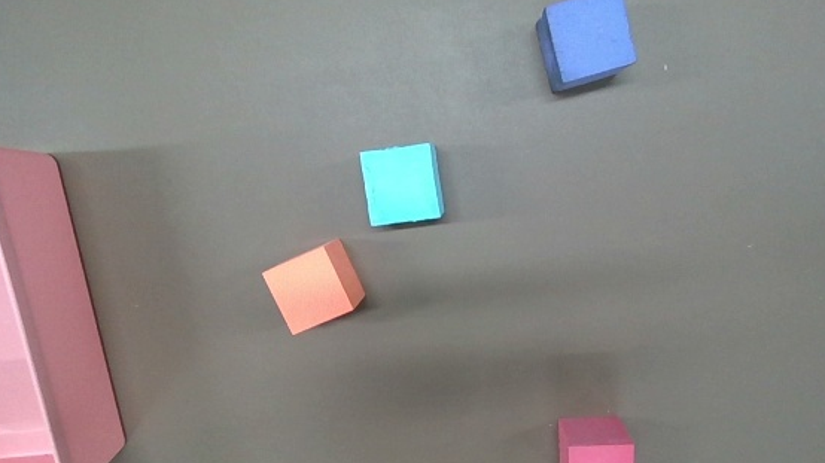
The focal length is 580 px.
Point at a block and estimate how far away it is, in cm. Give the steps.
Position in the image: (314, 288)
Edge pixels: (277, 304), (353, 271)
Size in pixels = √((353 - 277)² + (304 - 271)²) = 83 px
Real size ≈ 7.3 cm
Depth = focal length × real size / size in pixels = 580 × 7.3 / 83 = 51.0 cm
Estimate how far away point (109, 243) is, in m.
0.547
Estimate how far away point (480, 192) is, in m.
0.524
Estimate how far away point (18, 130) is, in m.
0.527
